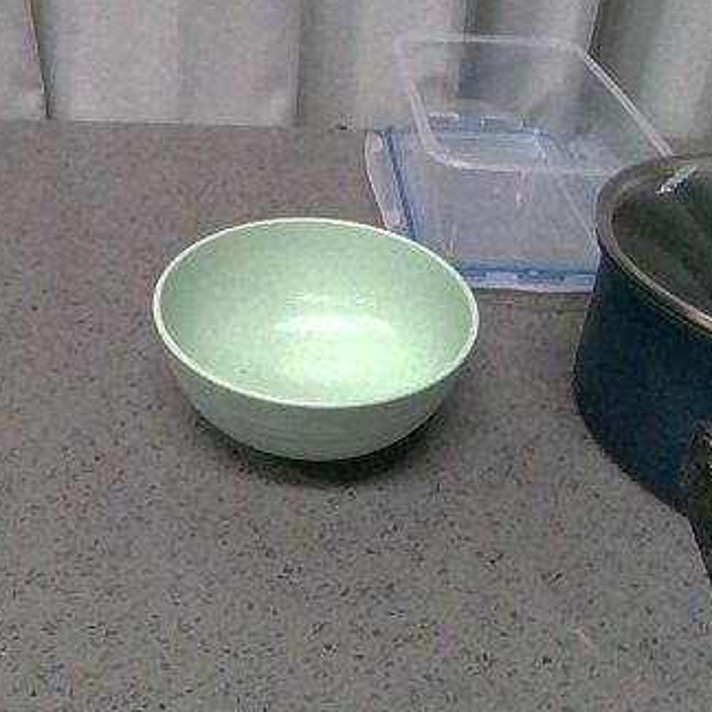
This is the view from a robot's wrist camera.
How far to the left or right of where the gripper is pointing is the pale mint-green round plastic bowl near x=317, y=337? Measure in centimeters. Positive means left. -> -3.2
Would moving the gripper 14 centimetres in its pointing direction leave it still before the pale mint-green round plastic bowl? -> yep
